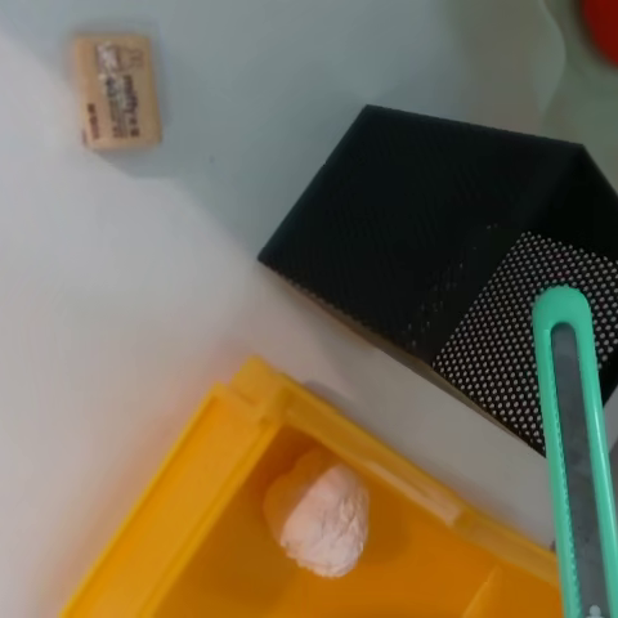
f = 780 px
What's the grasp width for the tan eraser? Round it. about 2 centimetres
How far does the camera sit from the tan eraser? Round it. about 23 centimetres
